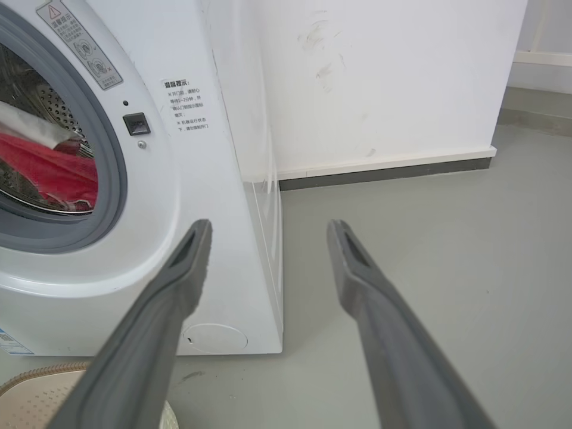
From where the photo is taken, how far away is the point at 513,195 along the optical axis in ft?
2.870

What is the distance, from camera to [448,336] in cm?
57.6

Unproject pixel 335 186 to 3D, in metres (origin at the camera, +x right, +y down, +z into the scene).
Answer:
(0.168, -0.098, 1.019)

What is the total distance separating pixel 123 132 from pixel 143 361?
304mm

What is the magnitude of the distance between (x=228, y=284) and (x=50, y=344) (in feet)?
1.449

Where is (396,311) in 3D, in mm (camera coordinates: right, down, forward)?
(27, 24, 75)

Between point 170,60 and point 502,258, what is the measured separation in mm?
799

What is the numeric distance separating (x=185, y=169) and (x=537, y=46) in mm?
1426

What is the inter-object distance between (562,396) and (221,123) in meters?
0.661

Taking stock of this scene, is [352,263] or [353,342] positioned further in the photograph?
[353,342]

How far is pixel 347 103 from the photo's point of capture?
855mm

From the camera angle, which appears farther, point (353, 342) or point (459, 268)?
point (459, 268)

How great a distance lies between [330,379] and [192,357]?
27.9 cm

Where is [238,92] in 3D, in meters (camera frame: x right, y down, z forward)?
(-0.058, -0.148, 0.348)

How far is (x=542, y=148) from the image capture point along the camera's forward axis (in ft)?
3.415

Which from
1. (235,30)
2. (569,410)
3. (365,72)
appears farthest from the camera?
(365,72)

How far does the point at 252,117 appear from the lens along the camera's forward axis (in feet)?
1.456

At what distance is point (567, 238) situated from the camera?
72.7cm

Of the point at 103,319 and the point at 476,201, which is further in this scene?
the point at 476,201

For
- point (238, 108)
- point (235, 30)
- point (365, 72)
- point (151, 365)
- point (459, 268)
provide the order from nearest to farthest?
point (151, 365) → point (238, 108) → point (235, 30) → point (459, 268) → point (365, 72)

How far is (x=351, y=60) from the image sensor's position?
30.93 inches

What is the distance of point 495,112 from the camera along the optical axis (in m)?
0.867

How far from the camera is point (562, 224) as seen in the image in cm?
76.5
